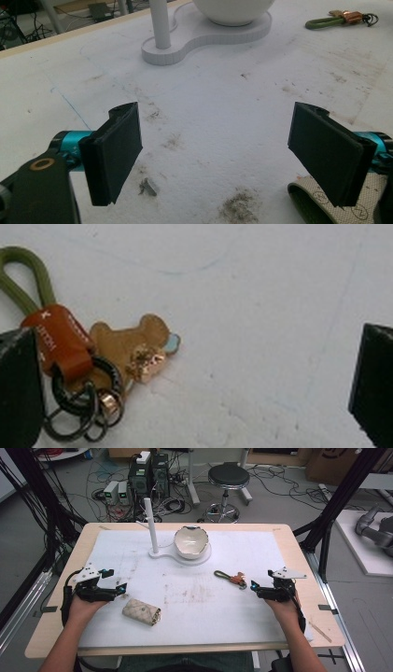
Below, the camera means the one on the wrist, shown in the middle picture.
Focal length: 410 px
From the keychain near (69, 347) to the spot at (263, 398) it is 8.5 centimetres.
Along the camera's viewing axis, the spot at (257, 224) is 27.7 centimetres out.
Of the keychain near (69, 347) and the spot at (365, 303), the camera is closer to the keychain near (69, 347).
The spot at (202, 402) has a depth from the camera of 17.1 centimetres.
